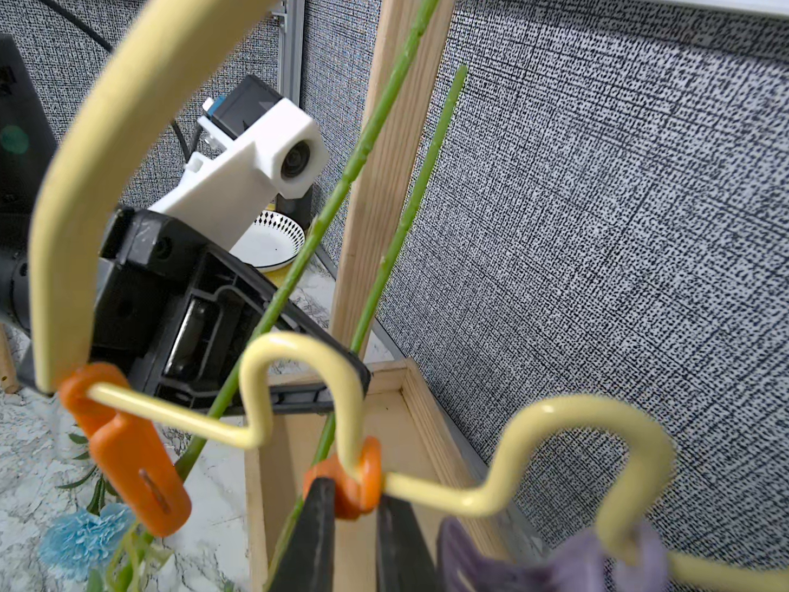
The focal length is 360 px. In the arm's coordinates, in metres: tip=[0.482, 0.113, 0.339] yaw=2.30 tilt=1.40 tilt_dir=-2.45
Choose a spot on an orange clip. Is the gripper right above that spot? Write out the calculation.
Orange clip: pixel (356, 501)
Where the gripper would land: (355, 501)
Offset right in the image ≈ -0.002 m
Offset up in the image ≈ -0.005 m
Image right, in the arm's axes = (cos(yaw), sin(yaw)) = (cos(2.30), sin(2.30)) = (-0.666, 0.746)
Image up, in the arm's axes = (-sin(yaw), cos(yaw)) = (-0.746, -0.666)
Move = offset right × image right + offset up × image up = -0.002 × (-0.666, 0.746) + (-0.005) × (-0.746, -0.666) = (0.005, 0.002) m
Goal = tip + move = (0.482, 0.113) + (0.005, 0.002) = (0.487, 0.115) m
Distance to move = √(0.005² + 0.002²) = 0.005 m
Lined up (within 0.02 m)? 0.005 < 0.02, so yes
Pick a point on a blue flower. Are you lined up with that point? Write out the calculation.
Blue flower: pixel (82, 538)
Where the gripper would land: (355, 501)
Offset right in the image ≈ -0.188 m
Offset up in the image ≈ 0.086 m (measured parallel to the ground, though from here the point appears below the landing spot)
Image right, in the arm's axes = (cos(yaw), sin(yaw)) = (cos(2.30), sin(2.30)) = (-0.666, 0.746)
Image up, in the arm's axes = (-sin(yaw), cos(yaw)) = (-0.746, -0.666)
Move = offset right × image right + offset up × image up = -0.188 × (-0.666, 0.746) + 0.086 × (-0.746, -0.666) = (0.061, -0.198) m
Goal = tip + move = (0.482, 0.113) + (0.061, -0.198) = (0.543, -0.085) m
Distance to move = √(0.061² + (-0.198)²) = 0.207 m
Lined up (within 0.02 m)? 0.207 ≥ 0.02, so no
